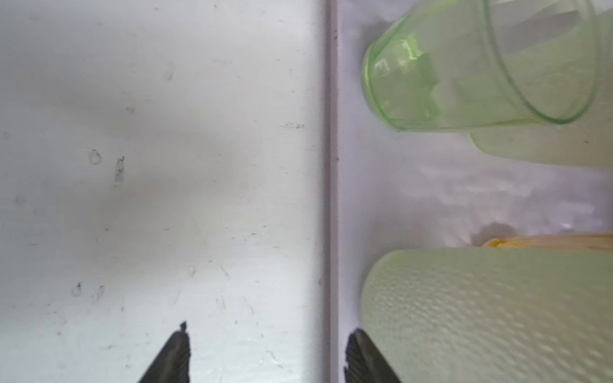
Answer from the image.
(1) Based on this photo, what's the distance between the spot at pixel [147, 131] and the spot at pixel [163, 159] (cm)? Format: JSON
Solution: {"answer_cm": 1.3}
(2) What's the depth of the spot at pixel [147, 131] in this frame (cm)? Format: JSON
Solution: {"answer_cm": 13.6}
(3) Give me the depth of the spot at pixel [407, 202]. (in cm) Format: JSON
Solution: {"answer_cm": 20.6}
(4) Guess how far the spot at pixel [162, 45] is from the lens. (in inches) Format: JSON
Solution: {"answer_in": 5.5}
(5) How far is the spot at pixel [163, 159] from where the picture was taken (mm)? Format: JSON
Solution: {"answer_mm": 140}
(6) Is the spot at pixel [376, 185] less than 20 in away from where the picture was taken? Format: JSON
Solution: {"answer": true}
